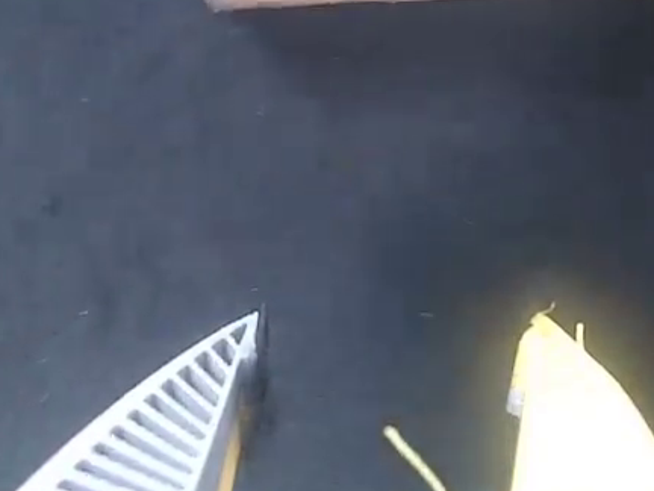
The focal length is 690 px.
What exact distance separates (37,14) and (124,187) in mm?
62

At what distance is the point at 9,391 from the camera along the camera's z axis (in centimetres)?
19.3

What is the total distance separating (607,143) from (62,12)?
16.5cm

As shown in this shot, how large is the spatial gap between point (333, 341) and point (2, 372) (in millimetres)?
92

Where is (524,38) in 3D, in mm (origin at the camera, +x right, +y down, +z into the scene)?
(57, -60, 197)

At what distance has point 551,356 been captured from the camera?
11.5 cm

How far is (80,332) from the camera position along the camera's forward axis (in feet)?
0.64

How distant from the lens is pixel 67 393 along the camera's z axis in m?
0.19

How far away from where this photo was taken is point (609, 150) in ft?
0.63

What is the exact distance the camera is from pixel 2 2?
210 mm

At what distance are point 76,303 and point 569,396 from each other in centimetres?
14.0

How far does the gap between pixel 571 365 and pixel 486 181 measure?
0.09 meters

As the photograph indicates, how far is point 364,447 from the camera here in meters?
0.19

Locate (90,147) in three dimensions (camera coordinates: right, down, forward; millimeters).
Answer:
(-69, -28, 200)

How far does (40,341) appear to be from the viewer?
19.4 cm

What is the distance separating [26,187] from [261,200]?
0.07 m

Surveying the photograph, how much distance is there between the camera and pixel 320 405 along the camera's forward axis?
0.19 m

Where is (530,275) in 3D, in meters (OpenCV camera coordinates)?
(0.056, 0.008, 0.189)
